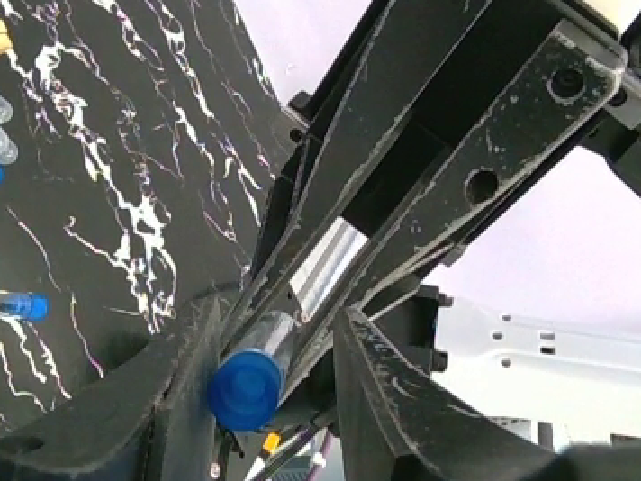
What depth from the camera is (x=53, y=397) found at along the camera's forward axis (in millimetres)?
361

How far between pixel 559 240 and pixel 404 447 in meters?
0.678

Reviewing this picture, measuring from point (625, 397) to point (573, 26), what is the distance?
0.288 meters

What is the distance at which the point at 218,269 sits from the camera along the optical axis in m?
0.517

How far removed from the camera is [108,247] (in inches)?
16.57

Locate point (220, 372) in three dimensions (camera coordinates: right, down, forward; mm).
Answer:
(-18, 23, 125)

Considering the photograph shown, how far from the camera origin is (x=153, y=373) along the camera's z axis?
0.101 m

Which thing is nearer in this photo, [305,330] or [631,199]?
[305,330]

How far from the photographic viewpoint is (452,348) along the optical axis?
1.383ft

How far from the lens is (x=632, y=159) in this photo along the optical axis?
0.264 metres

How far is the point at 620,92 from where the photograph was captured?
18.8 centimetres

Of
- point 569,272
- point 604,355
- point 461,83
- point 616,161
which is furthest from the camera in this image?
point 569,272

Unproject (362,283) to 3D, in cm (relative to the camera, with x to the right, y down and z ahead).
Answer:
(1.1, 1.1, 18.5)

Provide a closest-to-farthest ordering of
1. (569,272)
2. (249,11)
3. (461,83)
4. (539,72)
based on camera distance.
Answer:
(539,72) < (461,83) < (249,11) < (569,272)

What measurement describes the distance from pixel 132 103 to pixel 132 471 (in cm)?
43.0

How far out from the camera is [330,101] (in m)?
0.213

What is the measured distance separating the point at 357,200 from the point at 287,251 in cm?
3.3

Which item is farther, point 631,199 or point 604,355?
point 631,199

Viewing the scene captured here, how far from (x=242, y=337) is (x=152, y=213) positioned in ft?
0.986

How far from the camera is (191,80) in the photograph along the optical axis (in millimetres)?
538

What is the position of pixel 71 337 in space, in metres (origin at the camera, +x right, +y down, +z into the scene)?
(-0.137, 0.054, 0.381)

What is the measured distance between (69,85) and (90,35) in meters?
0.047

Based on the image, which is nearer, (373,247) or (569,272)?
(373,247)
